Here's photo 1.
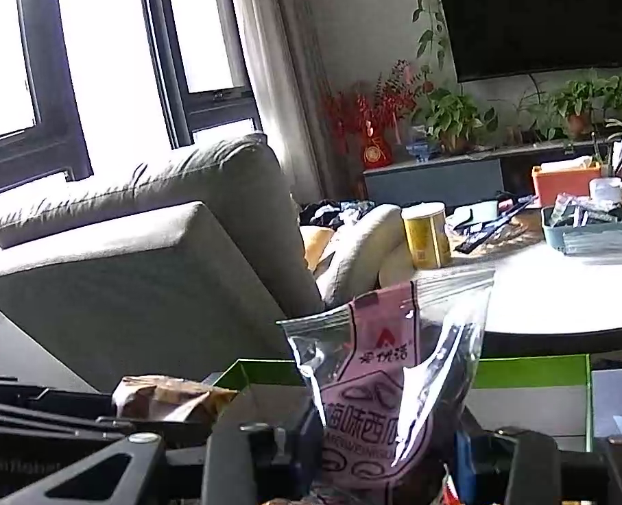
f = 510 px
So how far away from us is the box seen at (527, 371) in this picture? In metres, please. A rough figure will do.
0.3 m
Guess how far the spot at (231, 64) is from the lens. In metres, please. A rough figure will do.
2.4 m
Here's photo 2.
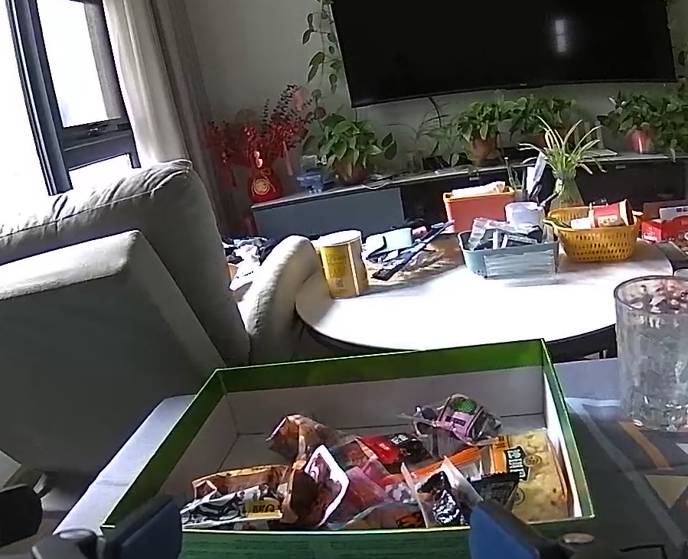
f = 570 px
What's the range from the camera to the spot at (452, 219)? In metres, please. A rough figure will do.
1.4 m
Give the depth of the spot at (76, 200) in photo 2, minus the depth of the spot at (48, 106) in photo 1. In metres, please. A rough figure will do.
-0.7 m
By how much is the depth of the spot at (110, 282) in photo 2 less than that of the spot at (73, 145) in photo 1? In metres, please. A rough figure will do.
0.9 m
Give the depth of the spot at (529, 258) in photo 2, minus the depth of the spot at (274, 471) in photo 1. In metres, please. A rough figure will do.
0.9 m
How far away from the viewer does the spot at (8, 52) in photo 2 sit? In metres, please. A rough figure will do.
1.7 m
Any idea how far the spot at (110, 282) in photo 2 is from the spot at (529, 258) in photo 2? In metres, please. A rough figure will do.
0.7 m
